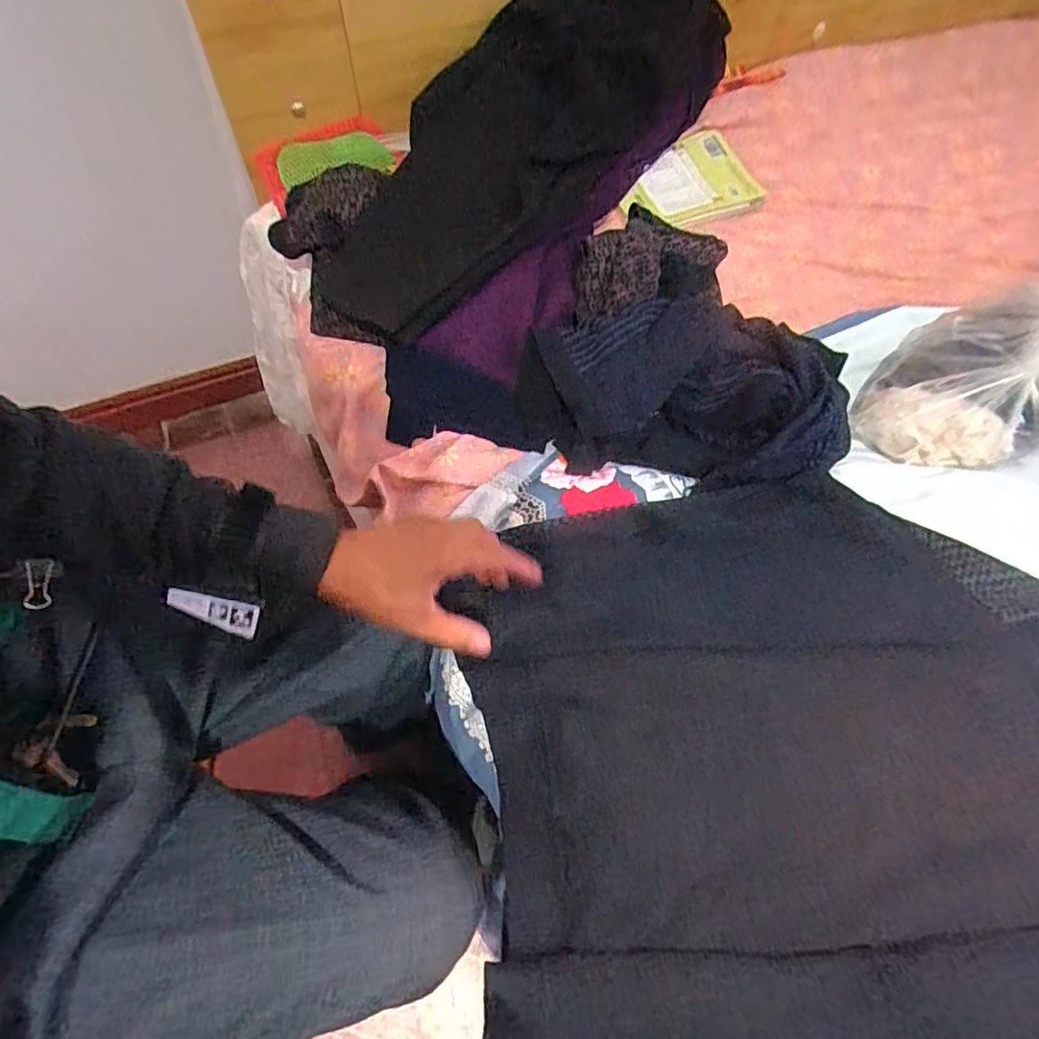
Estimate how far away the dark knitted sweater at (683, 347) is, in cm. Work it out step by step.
Edges: (524, 357), (845, 359)
Actual size ≈ 33.8 cm
Size in the image = √((845 - 524)² + (359 - 357)²) = 321 px
Focal length ≈ 610 px
Depth = focal length · actual size / size in the image = 610 · 33.8 / 321 = 64.2 cm
